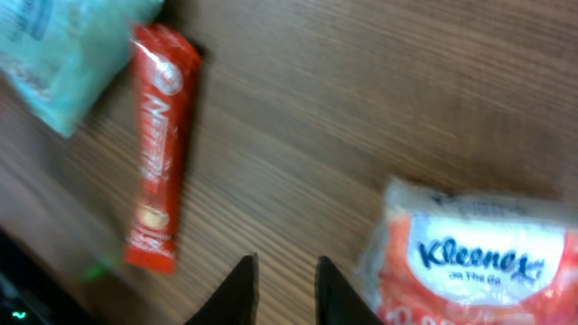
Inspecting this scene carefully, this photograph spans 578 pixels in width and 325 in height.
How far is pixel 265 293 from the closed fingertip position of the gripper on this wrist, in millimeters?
85

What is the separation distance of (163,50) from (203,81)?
22 millimetres

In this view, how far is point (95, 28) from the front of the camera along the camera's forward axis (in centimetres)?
13.1

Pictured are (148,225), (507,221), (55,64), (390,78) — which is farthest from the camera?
(148,225)

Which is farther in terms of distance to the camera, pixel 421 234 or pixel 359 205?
pixel 359 205

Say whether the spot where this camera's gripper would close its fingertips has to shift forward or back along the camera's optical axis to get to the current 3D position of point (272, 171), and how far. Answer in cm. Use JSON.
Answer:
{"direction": "forward", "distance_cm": 4.6}

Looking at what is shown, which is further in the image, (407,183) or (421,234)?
(407,183)

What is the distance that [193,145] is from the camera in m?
0.160

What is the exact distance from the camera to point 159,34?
0.438 ft

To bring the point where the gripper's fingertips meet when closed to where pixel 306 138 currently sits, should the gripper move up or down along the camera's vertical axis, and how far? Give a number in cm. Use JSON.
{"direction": "up", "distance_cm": 4.5}

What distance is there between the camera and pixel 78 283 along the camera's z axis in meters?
0.288

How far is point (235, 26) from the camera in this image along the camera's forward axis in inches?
5.01

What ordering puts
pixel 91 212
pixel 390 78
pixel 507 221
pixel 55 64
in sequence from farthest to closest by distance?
pixel 91 212 > pixel 55 64 > pixel 390 78 > pixel 507 221

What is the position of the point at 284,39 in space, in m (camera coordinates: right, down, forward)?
(-0.001, -0.050, 0.119)

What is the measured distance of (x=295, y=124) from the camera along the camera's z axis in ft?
0.419

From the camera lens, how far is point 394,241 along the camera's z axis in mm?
91

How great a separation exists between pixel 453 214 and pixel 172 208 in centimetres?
14.7

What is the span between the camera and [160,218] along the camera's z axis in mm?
173

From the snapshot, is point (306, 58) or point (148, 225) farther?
point (148, 225)

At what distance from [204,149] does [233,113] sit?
29 millimetres

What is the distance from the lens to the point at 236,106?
139 mm

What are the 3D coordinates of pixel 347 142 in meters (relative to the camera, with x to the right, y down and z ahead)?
(0.025, -0.008, 0.119)

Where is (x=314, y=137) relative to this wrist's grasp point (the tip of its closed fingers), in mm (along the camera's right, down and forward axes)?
(12, -45, 31)

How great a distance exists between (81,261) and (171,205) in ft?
0.560

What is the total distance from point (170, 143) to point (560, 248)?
0.155 m

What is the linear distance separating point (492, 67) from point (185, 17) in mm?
128

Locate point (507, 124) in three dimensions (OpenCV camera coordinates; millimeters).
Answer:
(71, -12, 93)
